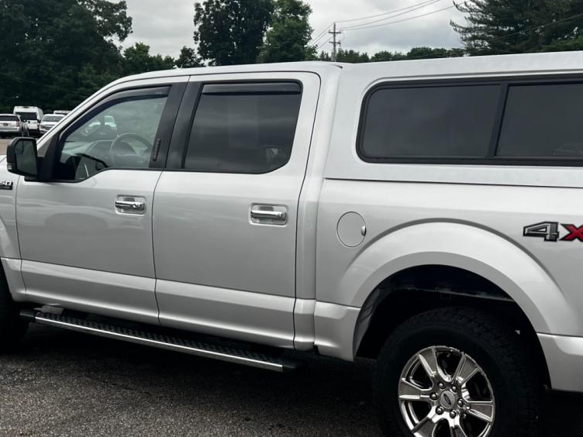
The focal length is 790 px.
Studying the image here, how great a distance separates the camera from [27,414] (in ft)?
15.2

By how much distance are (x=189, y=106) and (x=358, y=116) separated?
3.87ft

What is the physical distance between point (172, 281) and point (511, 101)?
219 centimetres

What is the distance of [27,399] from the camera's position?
192 inches

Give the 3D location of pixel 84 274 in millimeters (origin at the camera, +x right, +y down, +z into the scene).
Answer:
(-1278, 355, 5098)

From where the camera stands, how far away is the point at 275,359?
418 cm

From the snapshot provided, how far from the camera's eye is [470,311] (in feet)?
11.8

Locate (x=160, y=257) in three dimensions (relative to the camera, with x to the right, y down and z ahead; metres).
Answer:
(-0.75, 0.23, 4.68)

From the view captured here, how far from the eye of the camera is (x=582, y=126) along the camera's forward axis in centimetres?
335

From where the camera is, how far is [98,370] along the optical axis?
549cm

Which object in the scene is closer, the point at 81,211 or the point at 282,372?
the point at 282,372

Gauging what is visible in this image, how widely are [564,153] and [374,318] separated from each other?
131cm

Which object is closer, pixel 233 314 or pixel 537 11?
pixel 233 314

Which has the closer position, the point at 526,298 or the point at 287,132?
the point at 526,298

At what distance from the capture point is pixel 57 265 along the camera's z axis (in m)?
5.26

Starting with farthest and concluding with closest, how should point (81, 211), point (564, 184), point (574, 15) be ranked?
1. point (574, 15)
2. point (81, 211)
3. point (564, 184)

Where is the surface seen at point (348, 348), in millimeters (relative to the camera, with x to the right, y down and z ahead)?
(290, 661, 3994)

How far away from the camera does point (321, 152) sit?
4137mm

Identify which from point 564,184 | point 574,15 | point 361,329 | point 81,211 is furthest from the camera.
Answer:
point 574,15

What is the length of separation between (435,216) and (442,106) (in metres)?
0.57

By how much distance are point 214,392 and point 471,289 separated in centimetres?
207

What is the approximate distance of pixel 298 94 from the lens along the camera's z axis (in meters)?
4.33

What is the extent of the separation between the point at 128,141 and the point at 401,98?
1895mm
